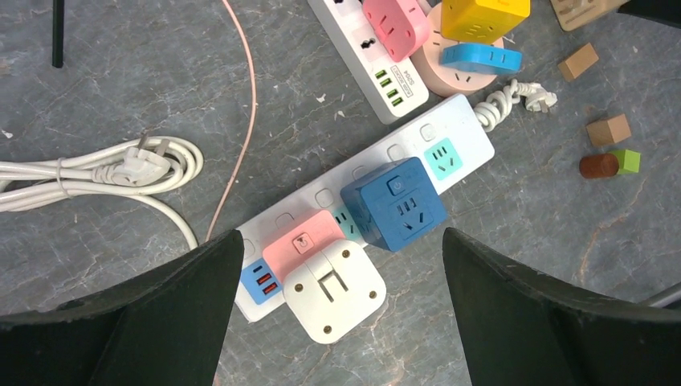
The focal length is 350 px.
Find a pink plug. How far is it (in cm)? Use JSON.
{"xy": [306, 236], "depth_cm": 25.4}
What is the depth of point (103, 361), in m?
0.062
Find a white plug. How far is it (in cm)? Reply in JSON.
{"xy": [334, 287], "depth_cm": 24.3}
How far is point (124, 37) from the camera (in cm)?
31.0
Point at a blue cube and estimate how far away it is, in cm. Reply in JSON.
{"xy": [391, 199], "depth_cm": 27.4}
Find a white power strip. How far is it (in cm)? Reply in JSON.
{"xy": [391, 84], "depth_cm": 34.3}
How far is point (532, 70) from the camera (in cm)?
42.7
